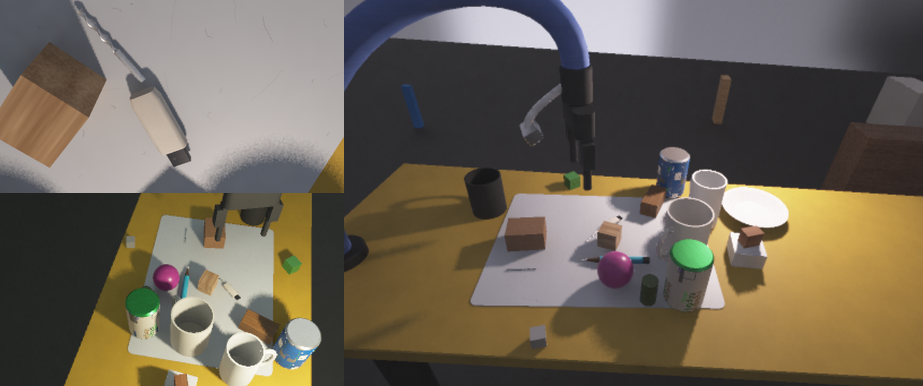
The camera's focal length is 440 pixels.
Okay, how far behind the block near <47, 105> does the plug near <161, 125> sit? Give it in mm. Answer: 38
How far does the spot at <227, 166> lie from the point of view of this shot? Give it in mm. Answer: 275
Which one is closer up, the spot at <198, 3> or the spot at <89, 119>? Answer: spot at <198, 3>
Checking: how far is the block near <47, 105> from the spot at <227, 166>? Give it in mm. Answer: 120
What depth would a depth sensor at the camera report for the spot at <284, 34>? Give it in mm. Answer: 229
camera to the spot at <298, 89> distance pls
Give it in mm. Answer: 244
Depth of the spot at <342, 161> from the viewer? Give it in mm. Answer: 268
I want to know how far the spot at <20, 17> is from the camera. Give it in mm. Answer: 238
